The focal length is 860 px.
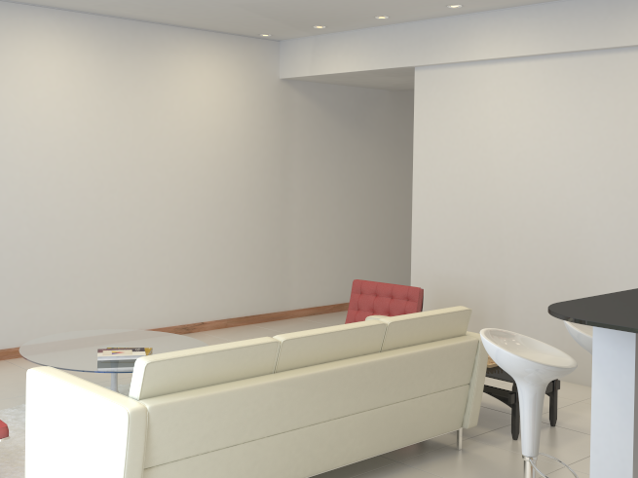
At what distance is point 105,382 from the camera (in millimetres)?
7050

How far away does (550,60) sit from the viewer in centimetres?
728

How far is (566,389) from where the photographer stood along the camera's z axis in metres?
7.10

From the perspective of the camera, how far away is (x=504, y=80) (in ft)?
25.1

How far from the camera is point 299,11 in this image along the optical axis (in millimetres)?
7778

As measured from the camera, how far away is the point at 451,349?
518cm

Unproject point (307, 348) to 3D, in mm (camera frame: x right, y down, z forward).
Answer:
(-60, 554, 4453)

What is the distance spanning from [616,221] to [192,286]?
4.34 meters

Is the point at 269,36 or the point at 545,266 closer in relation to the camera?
the point at 545,266

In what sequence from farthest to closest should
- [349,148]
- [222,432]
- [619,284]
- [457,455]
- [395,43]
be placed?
1. [349,148]
2. [395,43]
3. [619,284]
4. [457,455]
5. [222,432]

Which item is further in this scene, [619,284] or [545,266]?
[545,266]

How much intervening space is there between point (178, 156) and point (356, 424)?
4.79 meters

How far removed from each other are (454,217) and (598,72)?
1.91 metres

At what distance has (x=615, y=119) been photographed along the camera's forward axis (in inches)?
272

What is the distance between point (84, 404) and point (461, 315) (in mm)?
2379

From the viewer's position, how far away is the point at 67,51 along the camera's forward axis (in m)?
7.91

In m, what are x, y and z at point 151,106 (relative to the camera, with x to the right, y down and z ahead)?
(-1.68, -1.33, 8.57)

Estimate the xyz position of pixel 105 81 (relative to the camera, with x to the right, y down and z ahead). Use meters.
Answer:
(-2.06, -1.52, 8.20)

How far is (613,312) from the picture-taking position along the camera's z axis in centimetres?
348

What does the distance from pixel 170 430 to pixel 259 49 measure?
6.34m

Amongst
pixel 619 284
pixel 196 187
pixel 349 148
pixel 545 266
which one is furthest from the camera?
pixel 349 148

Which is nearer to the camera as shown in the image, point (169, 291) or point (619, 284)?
point (619, 284)

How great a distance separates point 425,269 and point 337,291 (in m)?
2.35
